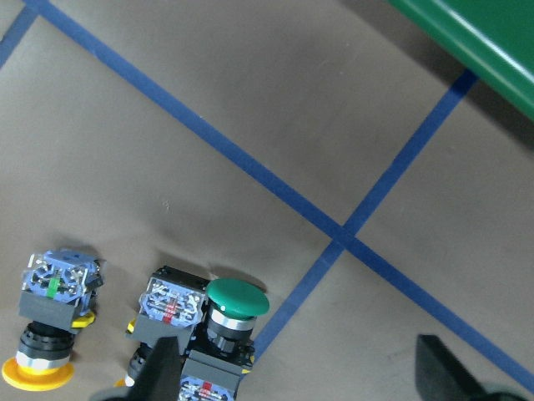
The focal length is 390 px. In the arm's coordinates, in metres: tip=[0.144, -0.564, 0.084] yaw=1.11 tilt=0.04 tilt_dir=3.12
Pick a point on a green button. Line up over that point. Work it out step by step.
Green button: pixel (239, 300)
Going straight down, the gripper lands at: (291, 283)
Gap right in the image ≈ -0.030 m
Gap up in the image ≈ 0.000 m
Image right, in the arm's axes = (cos(yaw), sin(yaw)) = (cos(1.11), sin(1.11)) = (0.445, 0.896)
Image up, in the arm's axes = (-sin(yaw), cos(yaw)) = (-0.896, 0.445)
Move = gap right × image right + gap up × image up = -0.030 × (0.445, 0.896) + 0.000 × (-0.896, 0.445) = (-0.013, -0.027) m
Goal = tip + move = (0.144, -0.564) + (-0.013, -0.027) = (0.131, -0.591) m
Length of the move = √((-0.013)² + (-0.027)²) = 0.030 m
Lined up before moving (within 0.02 m)? 0.030 ≥ 0.02, so no
